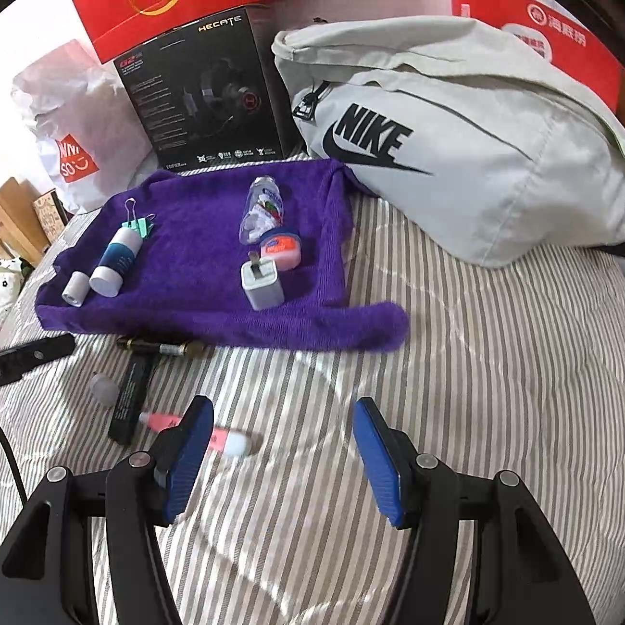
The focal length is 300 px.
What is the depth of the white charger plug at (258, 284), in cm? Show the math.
Real span: about 2.7 cm
Edge pixels: (242, 288), (279, 279)
Apparent span = sqrt((279 - 242)^2 + (288 - 279)^2) = 38 px
Distance from the camera = focal length * real span / apparent span = 300 * 2.7 / 38 = 21.3 cm
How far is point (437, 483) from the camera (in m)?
0.063
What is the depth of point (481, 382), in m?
0.169
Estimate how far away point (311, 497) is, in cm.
15.6
